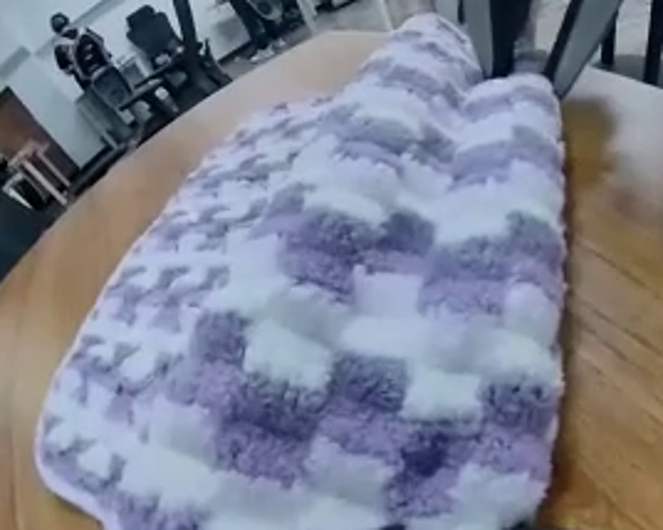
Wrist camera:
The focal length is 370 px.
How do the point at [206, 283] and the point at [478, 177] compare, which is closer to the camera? The point at [478, 177]
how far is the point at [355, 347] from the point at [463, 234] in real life About 57mm
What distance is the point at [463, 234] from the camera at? About 130mm
